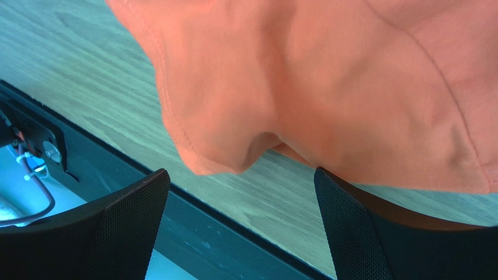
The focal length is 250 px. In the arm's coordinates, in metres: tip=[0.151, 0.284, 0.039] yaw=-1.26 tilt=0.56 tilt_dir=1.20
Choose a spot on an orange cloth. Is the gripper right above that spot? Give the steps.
Orange cloth: at (351, 82)
Spot straight below the gripper: (256, 157)
Offset right in the picture ~ 0.049 m
Offset up in the picture ~ 0.055 m
Picture right, in the arm's axes = (cos(yaw), sin(yaw)) = (cos(-1.26), sin(-1.26)) = (0.306, -0.952)
Picture up, in the arm's axes = (-sin(yaw), cos(yaw)) = (0.952, 0.306)
Move = offset right * picture right + offset up * picture up = 0.049 * (0.306, -0.952) + 0.055 * (0.952, 0.306) = (0.067, -0.030) m
Target = tip + move = (0.151, 0.284) + (0.067, -0.030) = (0.218, 0.254) m
Distance to move = sqrt(0.067**2 + (-0.030)**2) = 0.073 m
Lined up (within 0.02 m)? 0.073 >= 0.02, so no
